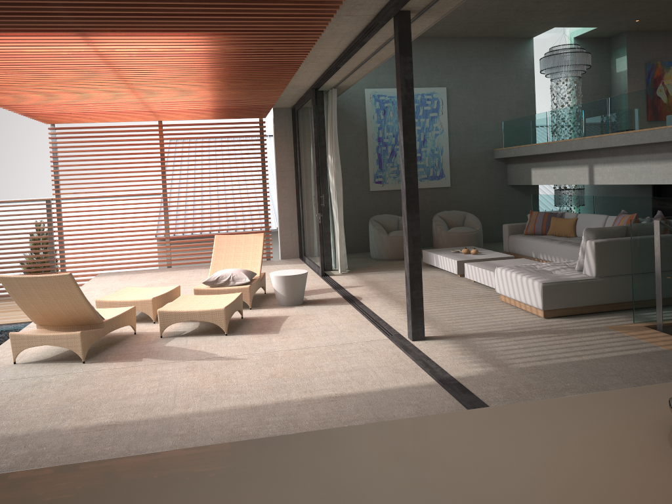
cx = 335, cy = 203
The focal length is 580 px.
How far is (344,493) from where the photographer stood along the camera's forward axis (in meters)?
1.08

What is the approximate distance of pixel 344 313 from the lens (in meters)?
6.55

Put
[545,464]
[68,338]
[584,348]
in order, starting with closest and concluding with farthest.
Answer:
[545,464] < [584,348] < [68,338]

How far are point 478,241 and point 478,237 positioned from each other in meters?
0.07

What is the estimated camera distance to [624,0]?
32.5 ft

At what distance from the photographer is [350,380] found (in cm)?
434

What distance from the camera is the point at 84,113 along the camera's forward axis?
9.41 m

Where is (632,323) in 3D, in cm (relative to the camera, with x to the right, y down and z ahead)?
(280, 113, 546)

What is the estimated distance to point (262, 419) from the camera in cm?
371

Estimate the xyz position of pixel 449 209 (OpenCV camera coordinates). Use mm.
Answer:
(2369, 132, 12066)

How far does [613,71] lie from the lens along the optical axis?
41.4ft

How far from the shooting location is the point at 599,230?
597 cm

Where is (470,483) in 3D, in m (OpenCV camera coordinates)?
(0.25, 0.53, 1.09)

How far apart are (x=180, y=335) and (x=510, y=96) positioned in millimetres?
9001

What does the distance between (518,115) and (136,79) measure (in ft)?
27.5

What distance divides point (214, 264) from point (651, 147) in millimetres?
6297

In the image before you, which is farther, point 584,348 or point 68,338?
point 68,338

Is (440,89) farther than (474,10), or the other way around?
(440,89)

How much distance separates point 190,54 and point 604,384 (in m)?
4.47

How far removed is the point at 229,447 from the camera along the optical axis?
129cm

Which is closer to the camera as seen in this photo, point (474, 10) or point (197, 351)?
point (197, 351)

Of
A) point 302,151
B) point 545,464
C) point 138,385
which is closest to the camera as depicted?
point 545,464

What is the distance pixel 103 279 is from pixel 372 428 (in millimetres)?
9629
